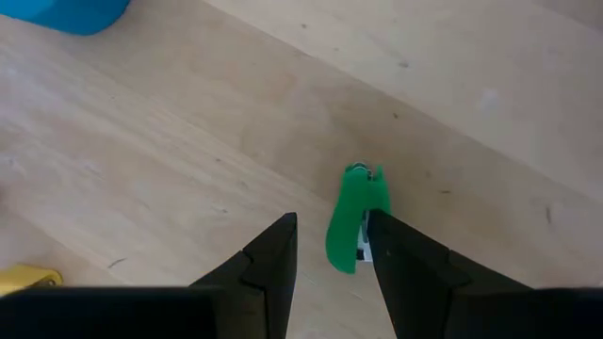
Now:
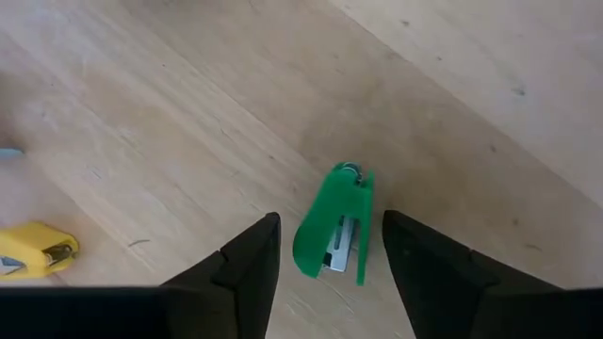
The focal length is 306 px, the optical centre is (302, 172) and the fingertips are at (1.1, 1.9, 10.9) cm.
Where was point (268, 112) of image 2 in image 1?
[209, 121]
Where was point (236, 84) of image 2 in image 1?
[177, 102]
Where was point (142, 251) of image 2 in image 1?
[121, 270]
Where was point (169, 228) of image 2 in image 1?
[141, 242]
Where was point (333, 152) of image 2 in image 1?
[269, 145]
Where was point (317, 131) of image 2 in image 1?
[252, 130]
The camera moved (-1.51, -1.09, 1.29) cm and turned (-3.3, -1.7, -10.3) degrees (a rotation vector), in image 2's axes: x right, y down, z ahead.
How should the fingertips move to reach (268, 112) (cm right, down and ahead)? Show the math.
Match in image 1: (209, 121)
Lens distortion: small
Without the rotation = (209, 121) rotated by (3.3, 1.7, 10.3) degrees = (230, 88)
Disparity in x = 230 − 268 = -38 px
Pixels from centre = 230 − 302 = -72 px
Depth = (focal length × move right − pixels from centre × move ahead) ÷ disparity = (306 × (-1.51) − (-72) × 1.29) ÷ (-38) = (-462.06 − (-92.88)) ÷ (-38) = -369.18 ÷ (-38) = 9.7 cm
Right of the camera = (x − centre x) × depth ÷ focal length = (268 − 302) × 9.7 ÷ 306 = -1.1 cm
Down from the camera = (y − centre y) × depth ÷ focal length = (112 − 172) × 9.7 ÷ 306 = -1.9 cm
Offset = (right, down, depth) − fingertips = (-1.1, -1.9, 9.7) − (1.1, 1.9, 10.9) = (-2.2, -3.8, -1.2) cm
If I closed now, would that point be between the fingertips? no
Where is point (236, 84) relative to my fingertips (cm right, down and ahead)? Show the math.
Match in image 1: (177, 102)
Lens distortion: small
Without the rotation = (177, 102) rotated by (3.3, 1.7, 10.3) degrees = (202, 63)
Disparity in x = 202 − 236 = -34 px
Pixels from centre = 202 − 302 = -100 px
Depth = (focal length × move right − pixels from centre × move ahead) ÷ disparity = (306 × (-1.51) − (-100) × 1.29) ÷ (-34) = (-462.06 − (-129)) ÷ (-34) = -333.06 ÷ (-34) = 9.8 cm
Right of the camera = (x − centre x) × depth ÷ focal length = (236 − 302) × 9.8 ÷ 306 = -2.1 cm
Down from the camera = (y − centre y) × depth ÷ focal length = (84 − 172) × 9.8 ÷ 306 = -2.8 cm
Offset = (right, down, depth) − fingertips = (-2.1, -2.8, 9.8) − (1.1, 1.9, 10.9) = (-3.2, -4.7, -1.1) cm
If I closed now, would that point be between the fingertips? no
